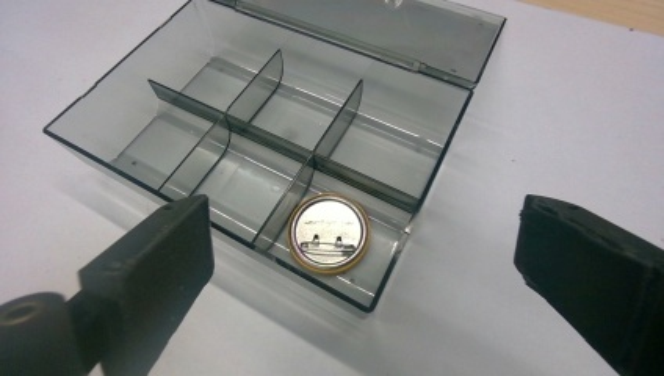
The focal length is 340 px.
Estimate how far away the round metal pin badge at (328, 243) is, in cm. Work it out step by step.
Physical size: about 4.4 cm
Edge pixels: (328, 193), (328, 273)
Size in the image = 273 - 193 = 80 px
Distance from the camera = focal length * physical size / size in the image = 340 * 4.4 / 80 = 18.7 cm
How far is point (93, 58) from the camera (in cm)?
25.6
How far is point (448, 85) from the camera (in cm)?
17.7
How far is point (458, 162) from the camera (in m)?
0.203
